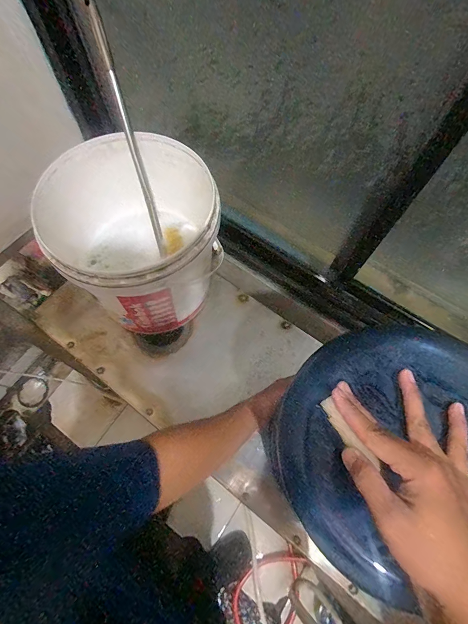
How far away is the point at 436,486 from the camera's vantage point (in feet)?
0.879

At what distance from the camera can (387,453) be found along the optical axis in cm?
29.0

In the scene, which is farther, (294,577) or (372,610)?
(294,577)

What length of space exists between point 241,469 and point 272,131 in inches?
23.87

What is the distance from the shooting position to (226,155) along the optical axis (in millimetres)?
607

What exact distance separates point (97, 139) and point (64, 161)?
73 millimetres

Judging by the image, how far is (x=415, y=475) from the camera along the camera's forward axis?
0.275 metres

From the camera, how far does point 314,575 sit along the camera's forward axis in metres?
1.153

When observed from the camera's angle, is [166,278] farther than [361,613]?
No

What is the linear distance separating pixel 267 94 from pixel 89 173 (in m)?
0.360

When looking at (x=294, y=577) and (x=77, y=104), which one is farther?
(x=294, y=577)

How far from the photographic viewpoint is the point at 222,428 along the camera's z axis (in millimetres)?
544

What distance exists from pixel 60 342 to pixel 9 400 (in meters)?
0.802

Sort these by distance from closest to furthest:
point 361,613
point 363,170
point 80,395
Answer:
1. point 363,170
2. point 361,613
3. point 80,395

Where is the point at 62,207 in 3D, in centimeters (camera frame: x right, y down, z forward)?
(-33.3, -20.3, 62.7)

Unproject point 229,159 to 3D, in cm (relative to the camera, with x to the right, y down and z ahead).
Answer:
(-1.0, -28.4, 60.8)

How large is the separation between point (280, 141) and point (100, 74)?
492 millimetres

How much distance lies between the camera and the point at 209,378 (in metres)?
0.748

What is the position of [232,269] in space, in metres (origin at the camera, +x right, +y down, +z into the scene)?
(-0.005, -0.105, 0.808)

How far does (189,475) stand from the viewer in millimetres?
482

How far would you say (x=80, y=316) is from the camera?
76.8 centimetres

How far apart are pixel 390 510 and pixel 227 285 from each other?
0.605 meters

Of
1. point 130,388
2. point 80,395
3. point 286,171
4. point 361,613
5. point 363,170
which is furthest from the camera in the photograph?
point 80,395
